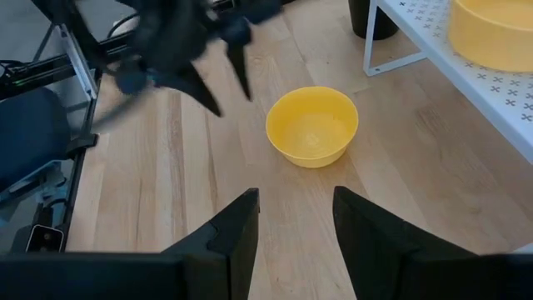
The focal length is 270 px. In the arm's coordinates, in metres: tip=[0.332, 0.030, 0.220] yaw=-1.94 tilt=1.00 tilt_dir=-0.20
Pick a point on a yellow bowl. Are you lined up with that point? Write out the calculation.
Yellow bowl: pixel (311, 117)
Going straight down, the gripper lands at: (331, 287)
Gap right in the picture ≈ 0.001 m
Gap up in the picture ≈ 0.225 m
Picture right, in the arm's axes = (cos(yaw), sin(yaw)) = (cos(-1.94), sin(-1.94)) = (-0.361, -0.933)
Picture up, in the arm's axes = (-sin(yaw), cos(yaw)) = (0.933, -0.361)
Move = gap right × picture right + gap up × picture up = 0.001 × (-0.361, -0.933) + 0.225 × (0.933, -0.361) = (0.210, -0.082) m
Goal = tip + move = (0.332, 0.030) + (0.210, -0.082) = (0.542, -0.052) m
Distance to move = √(0.210² + (-0.082)²) = 0.225 m
Lined up (within 0.02 m)? 0.225 ≥ 0.02, so no
